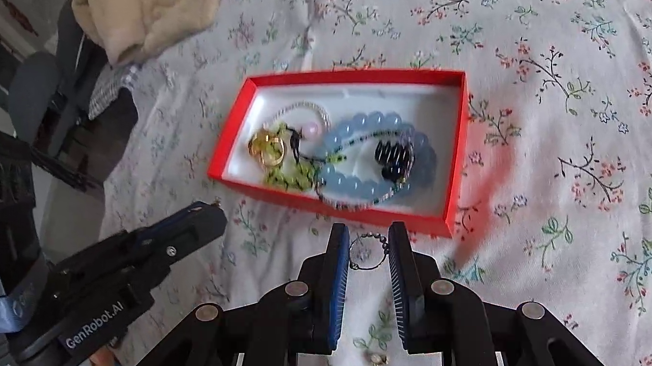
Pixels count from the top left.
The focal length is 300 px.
With the gripper opened to 0.03 meters, will the black charm at pixel (393, 157) fit between the fingers? Answer: yes
What's the range from the camera to the red box, in metres? Roughly is fine. Digits only. Answer: 0.20
